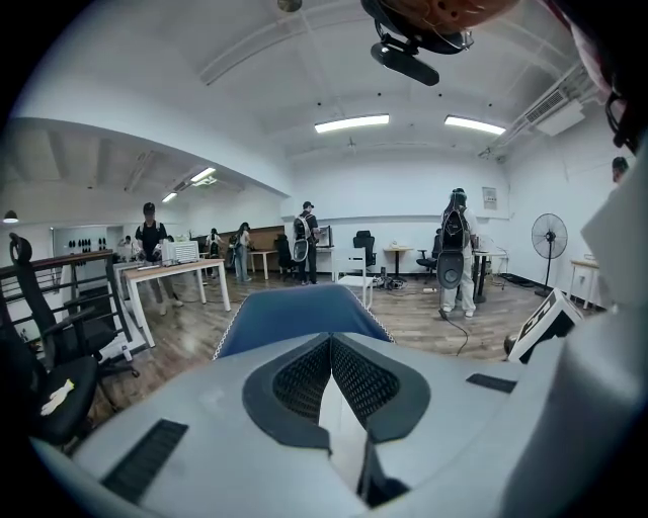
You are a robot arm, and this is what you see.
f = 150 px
closest to lens, the surface at 188,227 or the surface at 315,251 ... surface at 315,251
closer to viewer the surface at 259,208 vs the surface at 399,229 ... surface at 399,229
dist the surface at 259,208 to the surface at 399,229 (cm) ... 363
